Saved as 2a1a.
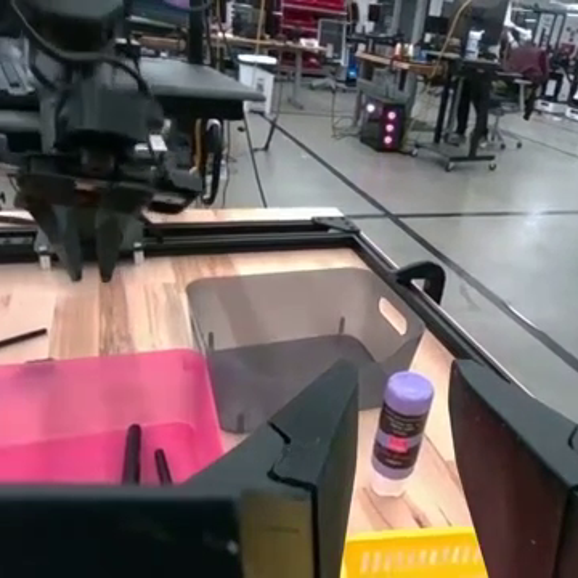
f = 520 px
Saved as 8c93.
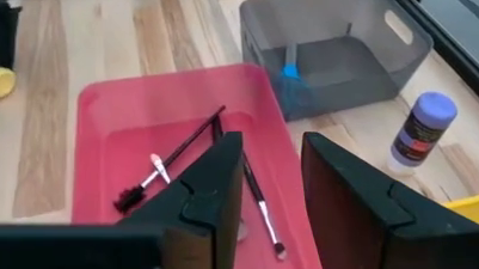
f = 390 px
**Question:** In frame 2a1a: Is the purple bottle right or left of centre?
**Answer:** Right.

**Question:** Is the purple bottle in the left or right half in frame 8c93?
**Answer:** Right.

